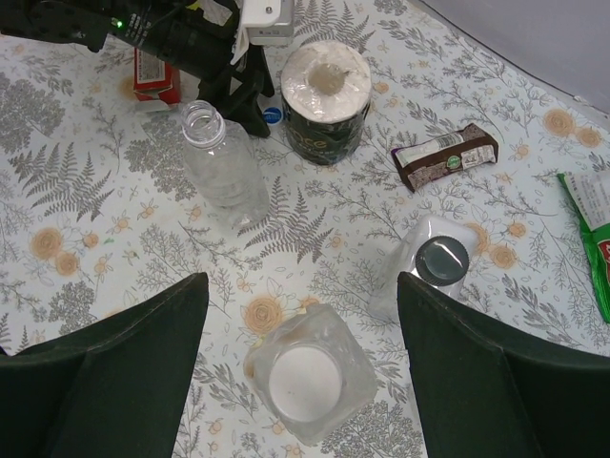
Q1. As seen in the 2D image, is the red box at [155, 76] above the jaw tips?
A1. Yes.

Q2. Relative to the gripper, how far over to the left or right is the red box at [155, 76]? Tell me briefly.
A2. It's 192 millimetres to the left.

